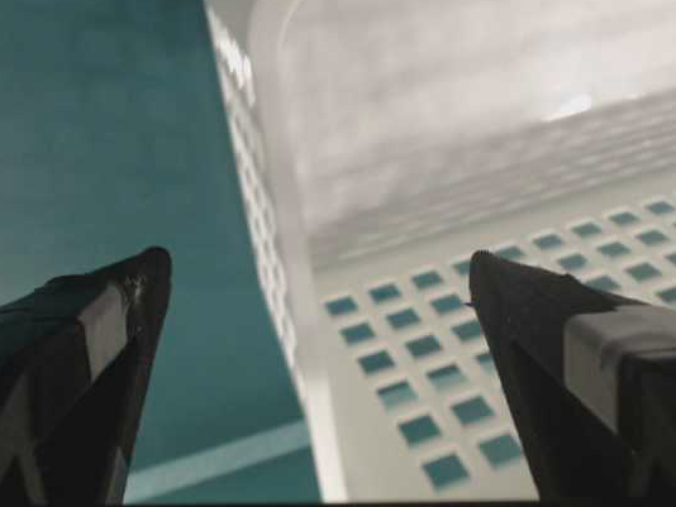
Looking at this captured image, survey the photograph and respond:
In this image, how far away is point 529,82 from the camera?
284mm

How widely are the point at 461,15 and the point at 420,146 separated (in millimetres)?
46

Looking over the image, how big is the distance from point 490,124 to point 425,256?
52mm

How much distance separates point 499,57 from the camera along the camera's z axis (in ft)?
0.905

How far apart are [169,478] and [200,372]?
0.046 metres

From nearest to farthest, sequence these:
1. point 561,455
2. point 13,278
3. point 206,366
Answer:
point 561,455
point 13,278
point 206,366

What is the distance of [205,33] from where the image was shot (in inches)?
9.58

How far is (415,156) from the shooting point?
0.280 metres

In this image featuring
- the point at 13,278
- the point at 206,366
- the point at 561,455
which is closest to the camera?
the point at 561,455

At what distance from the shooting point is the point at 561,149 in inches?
11.78

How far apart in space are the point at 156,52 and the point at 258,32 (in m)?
0.127

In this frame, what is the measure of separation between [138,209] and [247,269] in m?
0.044

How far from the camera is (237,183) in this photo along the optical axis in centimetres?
26.6

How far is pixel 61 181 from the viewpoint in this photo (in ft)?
0.809

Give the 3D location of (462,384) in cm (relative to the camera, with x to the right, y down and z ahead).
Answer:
(3.6, 3.8, 23.4)

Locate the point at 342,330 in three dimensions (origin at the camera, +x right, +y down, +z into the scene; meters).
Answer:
(0.001, 0.025, 0.261)

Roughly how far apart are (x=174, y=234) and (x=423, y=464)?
4.41 inches

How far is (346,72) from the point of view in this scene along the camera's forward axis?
0.259 metres

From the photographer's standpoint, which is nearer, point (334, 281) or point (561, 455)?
point (561, 455)

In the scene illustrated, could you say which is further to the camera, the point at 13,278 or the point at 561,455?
the point at 13,278

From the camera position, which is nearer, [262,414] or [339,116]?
[339,116]

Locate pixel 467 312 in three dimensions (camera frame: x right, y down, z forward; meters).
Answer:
(0.042, 0.019, 0.261)

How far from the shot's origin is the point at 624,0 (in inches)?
11.16
